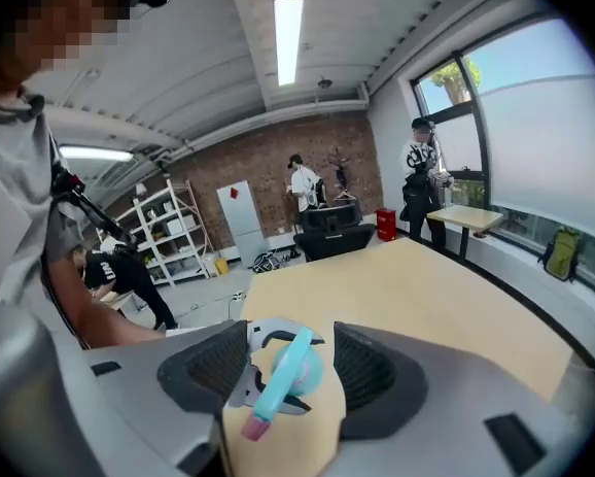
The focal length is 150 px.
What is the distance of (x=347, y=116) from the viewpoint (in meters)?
2.651

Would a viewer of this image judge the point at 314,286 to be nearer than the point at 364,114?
Yes

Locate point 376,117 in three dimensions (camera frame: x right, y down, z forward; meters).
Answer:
(1.531, -2.328, 2.453)

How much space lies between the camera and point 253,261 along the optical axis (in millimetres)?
2741

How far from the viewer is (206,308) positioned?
6.086ft

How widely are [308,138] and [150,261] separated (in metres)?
4.131

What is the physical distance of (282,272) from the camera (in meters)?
0.867

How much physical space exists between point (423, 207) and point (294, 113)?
2.442 metres

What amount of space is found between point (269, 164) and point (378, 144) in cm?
221.9

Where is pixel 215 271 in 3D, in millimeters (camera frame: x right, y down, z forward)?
(-1599, 635, 2769)

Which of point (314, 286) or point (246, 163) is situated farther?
point (246, 163)

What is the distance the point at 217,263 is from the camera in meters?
2.765

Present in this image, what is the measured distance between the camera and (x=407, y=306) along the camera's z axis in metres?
0.447

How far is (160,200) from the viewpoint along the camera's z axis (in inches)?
101.57

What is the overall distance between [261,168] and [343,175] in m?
1.530

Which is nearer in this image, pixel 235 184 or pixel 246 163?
pixel 235 184

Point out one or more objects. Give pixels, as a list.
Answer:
- bottle (299,370)

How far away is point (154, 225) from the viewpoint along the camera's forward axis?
2.737 m
